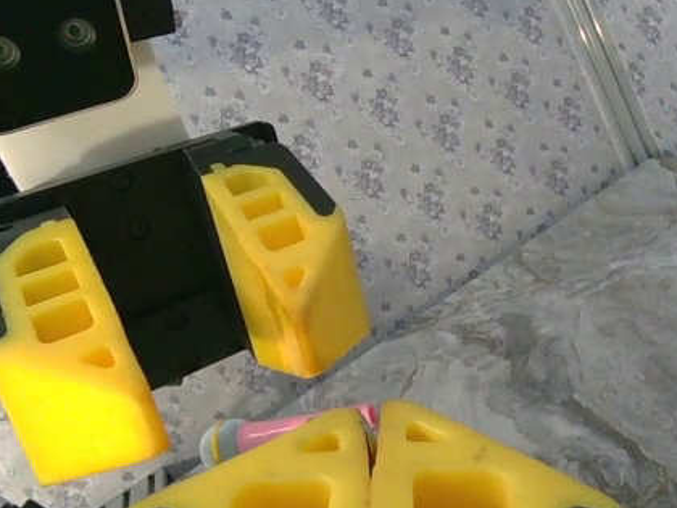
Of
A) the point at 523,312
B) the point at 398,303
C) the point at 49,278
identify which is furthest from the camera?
the point at 398,303

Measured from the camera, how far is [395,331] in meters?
0.792

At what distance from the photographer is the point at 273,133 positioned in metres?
0.209

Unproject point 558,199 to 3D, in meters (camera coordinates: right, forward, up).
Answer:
(0.296, 0.833, 0.074)

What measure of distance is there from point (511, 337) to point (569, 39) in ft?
1.457

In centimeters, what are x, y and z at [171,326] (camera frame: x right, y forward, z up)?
(-5.0, 19.3, -2.1)

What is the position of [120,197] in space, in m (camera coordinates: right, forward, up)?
(-0.061, 0.177, 0.016)

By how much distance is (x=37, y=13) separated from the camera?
0.148m

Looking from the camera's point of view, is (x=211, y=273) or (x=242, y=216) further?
(x=211, y=273)

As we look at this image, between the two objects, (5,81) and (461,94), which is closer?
(5,81)

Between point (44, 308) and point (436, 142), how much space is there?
683 millimetres

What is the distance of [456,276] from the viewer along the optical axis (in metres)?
0.805

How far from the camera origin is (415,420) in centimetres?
8.7

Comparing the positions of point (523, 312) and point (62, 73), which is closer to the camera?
point (62, 73)

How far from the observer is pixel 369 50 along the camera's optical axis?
28.88 inches

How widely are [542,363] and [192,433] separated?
407 millimetres

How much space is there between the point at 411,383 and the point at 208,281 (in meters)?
0.447

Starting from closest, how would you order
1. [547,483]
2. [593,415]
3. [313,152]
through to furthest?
[547,483] < [593,415] < [313,152]

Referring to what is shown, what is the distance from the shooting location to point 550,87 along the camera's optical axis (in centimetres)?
80.7

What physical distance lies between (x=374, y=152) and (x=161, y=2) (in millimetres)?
601

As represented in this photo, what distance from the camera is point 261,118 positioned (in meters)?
0.709

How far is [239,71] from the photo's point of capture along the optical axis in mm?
695

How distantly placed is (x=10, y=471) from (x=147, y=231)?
620mm
